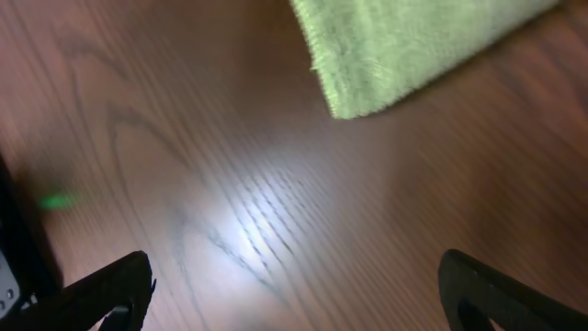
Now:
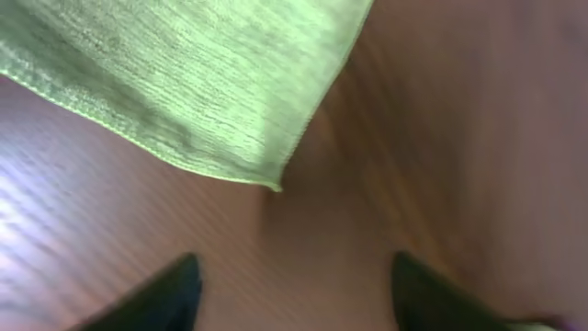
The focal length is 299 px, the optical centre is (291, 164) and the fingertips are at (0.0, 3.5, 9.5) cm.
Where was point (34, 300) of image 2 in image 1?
[279, 285]
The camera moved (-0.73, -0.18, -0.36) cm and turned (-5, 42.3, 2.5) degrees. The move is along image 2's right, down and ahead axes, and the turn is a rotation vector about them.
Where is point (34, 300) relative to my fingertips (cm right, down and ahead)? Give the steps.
Same point in image 1: (279, 285)
Lens distortion: small, but there's too little parallax to triangulate reliably
Depth by eye ~ 15.2 cm
Right of the camera ~ -13.2 cm
Down from the camera ~ 7.0 cm
Offset = (right, down, depth) - fingertips = (-13.2, 7.0, 15.2) - (0.0, 3.5, 9.5) = (-13.2, 3.5, 5.7) cm
If I closed now, would that point be between the fingertips? no
